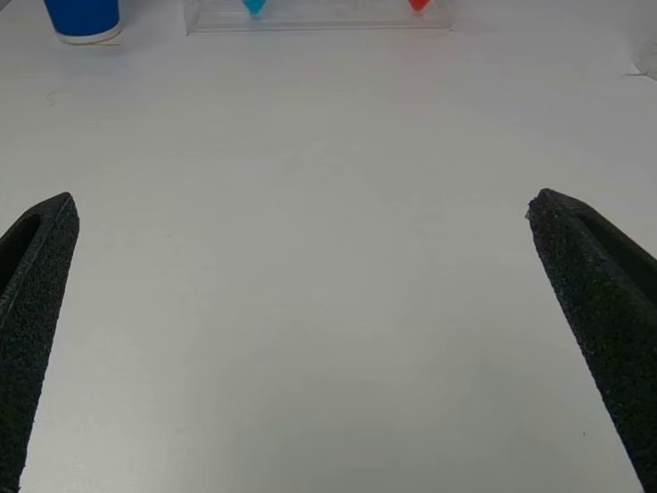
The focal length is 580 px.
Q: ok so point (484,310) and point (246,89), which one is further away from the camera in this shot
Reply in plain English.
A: Of point (484,310) and point (246,89), the one with the larger depth is point (246,89).
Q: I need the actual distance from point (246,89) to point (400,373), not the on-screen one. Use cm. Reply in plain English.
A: The Euclidean distance from point (246,89) to point (400,373) measures 27.0 cm.
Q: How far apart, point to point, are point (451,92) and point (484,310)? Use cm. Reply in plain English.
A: The distance separating point (451,92) and point (484,310) is roughly 21.7 cm.
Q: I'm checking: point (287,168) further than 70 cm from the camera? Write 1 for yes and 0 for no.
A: 0
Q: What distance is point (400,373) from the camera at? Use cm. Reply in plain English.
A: Measured from the camera, point (400,373) is 26.3 cm away.
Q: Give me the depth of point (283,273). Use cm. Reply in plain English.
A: The image puts point (283,273) at a depth of 30.3 cm.
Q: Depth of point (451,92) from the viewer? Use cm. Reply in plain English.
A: Relative to the camera, point (451,92) sits at a depth of 44.8 cm.
